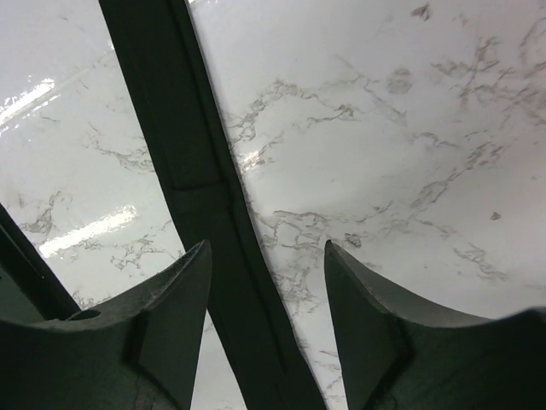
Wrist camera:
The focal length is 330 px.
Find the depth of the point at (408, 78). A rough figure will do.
~7 inches.
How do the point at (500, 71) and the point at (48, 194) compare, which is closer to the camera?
The point at (500, 71).
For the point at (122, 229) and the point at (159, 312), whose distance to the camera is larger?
The point at (122, 229).
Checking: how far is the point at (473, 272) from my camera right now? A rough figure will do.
~8 inches.
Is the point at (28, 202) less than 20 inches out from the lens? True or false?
True.
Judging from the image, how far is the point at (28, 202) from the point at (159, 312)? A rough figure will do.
~9 inches.
